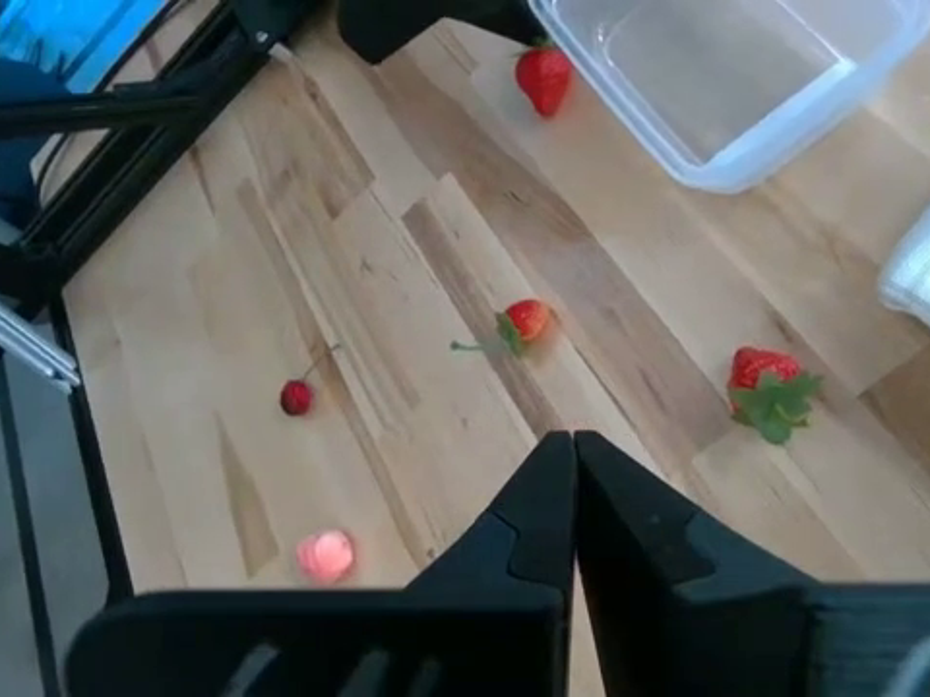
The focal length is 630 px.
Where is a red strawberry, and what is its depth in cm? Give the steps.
Position in the image: (541, 68)
Edge pixels: (529, 51), (562, 99)
Span in pixels = sqrt((562 - 529)**2 + (99 - 51)**2) = 58 px
Actual span ~ 3.2 cm
Depth = focal length * actual span / span in pixels = 630 * 3.2 / 58 = 34.8 cm
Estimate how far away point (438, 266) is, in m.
0.384
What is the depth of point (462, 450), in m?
0.350
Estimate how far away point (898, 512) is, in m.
0.254
